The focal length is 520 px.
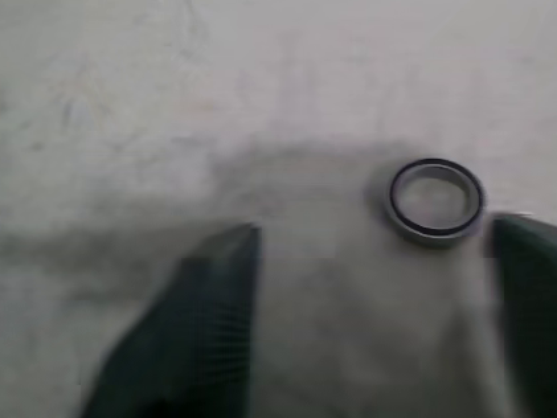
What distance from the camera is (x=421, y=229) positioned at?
0.106 m

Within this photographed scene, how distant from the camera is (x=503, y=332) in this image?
9.5 cm

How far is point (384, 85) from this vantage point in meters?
0.137

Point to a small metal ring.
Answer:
(435,199)

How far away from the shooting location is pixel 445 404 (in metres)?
0.090

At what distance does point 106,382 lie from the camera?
7.0cm

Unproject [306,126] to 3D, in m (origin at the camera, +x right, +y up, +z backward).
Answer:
(0.007, 0.021, -0.131)

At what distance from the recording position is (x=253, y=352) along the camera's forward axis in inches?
3.87

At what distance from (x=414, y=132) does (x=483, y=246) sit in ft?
0.115

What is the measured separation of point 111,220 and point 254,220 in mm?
32

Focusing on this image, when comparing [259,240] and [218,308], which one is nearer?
[218,308]

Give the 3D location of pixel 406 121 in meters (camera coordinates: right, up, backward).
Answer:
(0.032, 0.022, -0.129)

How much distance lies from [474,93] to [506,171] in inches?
1.04

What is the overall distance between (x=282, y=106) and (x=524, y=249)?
0.072 m

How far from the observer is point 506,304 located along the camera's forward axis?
0.312ft

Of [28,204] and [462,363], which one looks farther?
[28,204]

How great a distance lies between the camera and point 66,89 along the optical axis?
0.147 meters

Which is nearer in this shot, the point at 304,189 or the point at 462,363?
the point at 462,363
